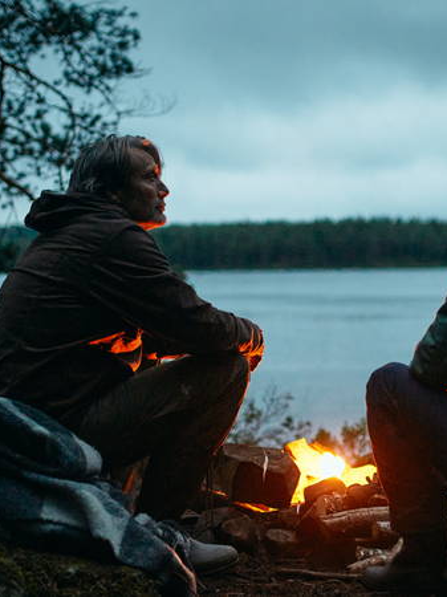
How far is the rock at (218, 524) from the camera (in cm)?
376.2
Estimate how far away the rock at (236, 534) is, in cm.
363.5
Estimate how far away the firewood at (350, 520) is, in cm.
365.2
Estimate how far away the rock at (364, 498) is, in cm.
399.4
